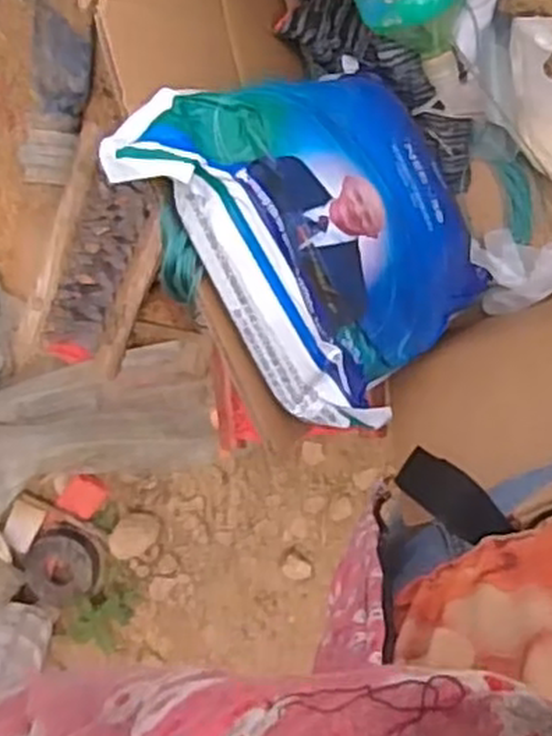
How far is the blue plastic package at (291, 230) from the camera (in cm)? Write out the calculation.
Endpoints: (145, 103), (389, 421)
True size ≈ 31.3 cm
Apparent size = √((389 − 145)² + (421 − 103)²) = 401 px
Focal length ≈ 840 px
Distance = focal length × true size / apparent size = 840 × 31.3 / 401 = 65.6 cm
